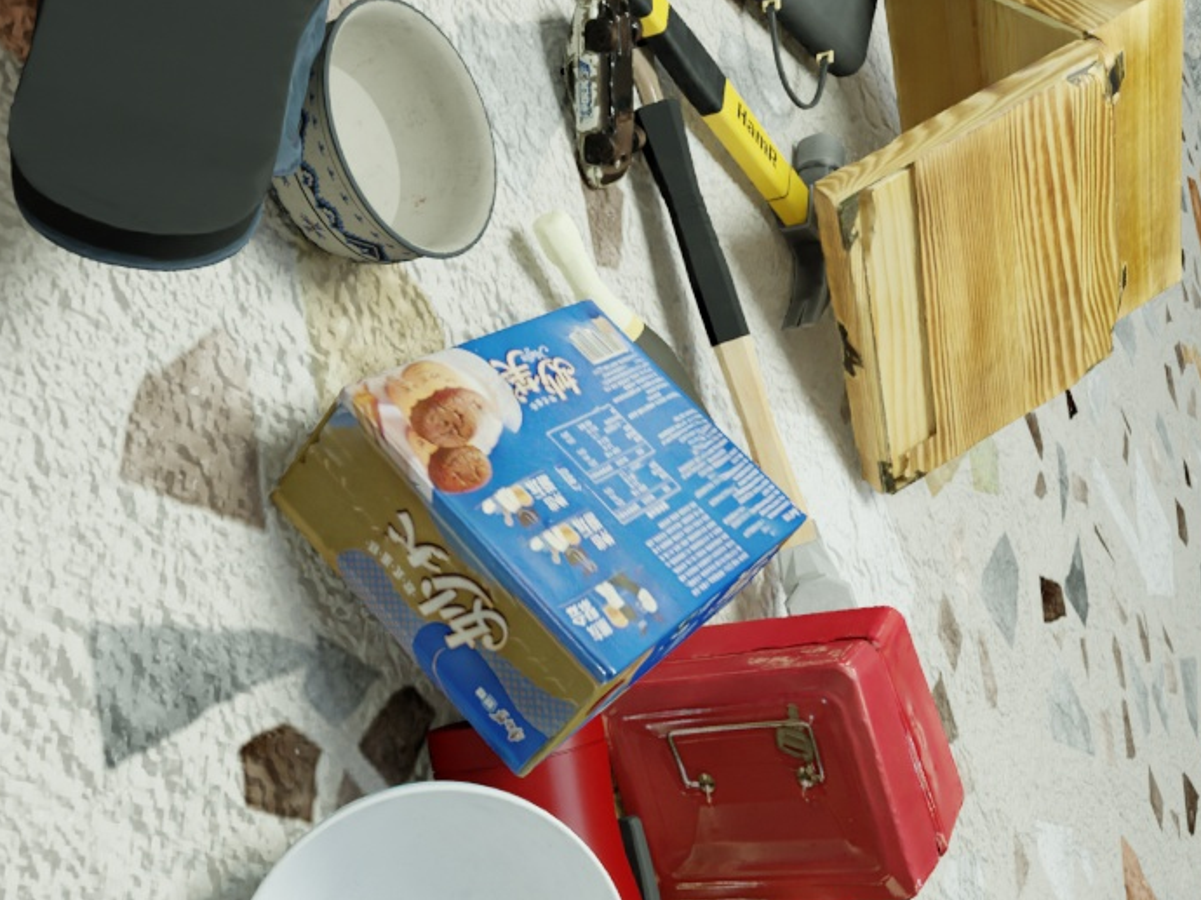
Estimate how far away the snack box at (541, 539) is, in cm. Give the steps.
Endpoints: (378, 373), (646, 674)
Real span ≈ 17.6 cm
Span in pixels = √((646 − 378)² + (674 − 373)²) = 403 px
Focal length ≈ 1600 px
Distance = focal length × real span ÷ span in pixels = 1600 × 17.6 ÷ 403 = 69.9 cm
